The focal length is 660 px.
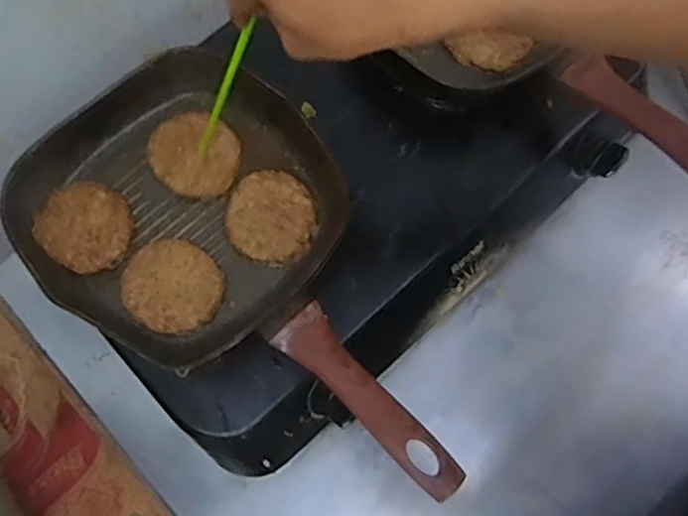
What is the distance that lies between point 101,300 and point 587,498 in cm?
48.2

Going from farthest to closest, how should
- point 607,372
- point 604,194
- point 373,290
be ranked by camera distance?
point 604,194 > point 607,372 > point 373,290

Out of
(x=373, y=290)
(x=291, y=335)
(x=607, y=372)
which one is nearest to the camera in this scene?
(x=291, y=335)

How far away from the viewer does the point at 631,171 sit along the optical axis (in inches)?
29.74

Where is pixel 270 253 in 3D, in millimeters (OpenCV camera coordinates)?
(-61, -4, 549)

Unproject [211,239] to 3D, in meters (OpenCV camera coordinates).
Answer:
(-0.112, -0.016, 0.561)

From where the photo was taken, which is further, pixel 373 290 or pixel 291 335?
pixel 373 290

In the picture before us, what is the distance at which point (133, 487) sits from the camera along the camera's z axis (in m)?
0.634

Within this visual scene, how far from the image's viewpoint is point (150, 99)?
22.98 inches

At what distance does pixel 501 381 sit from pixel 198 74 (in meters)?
0.419

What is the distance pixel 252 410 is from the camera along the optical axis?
560mm

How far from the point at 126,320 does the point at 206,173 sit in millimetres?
142

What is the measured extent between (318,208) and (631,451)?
1.268 feet

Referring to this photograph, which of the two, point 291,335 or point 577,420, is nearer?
point 291,335

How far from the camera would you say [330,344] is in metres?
0.509

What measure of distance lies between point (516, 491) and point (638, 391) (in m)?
0.157

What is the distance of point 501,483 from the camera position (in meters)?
0.643

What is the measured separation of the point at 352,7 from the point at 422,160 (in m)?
0.262

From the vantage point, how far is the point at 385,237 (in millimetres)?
615

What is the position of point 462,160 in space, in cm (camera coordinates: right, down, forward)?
(11.2, -9.2, 62.6)

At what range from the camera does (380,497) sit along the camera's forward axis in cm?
64.1

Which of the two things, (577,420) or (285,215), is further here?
(577,420)

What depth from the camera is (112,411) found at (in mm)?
654
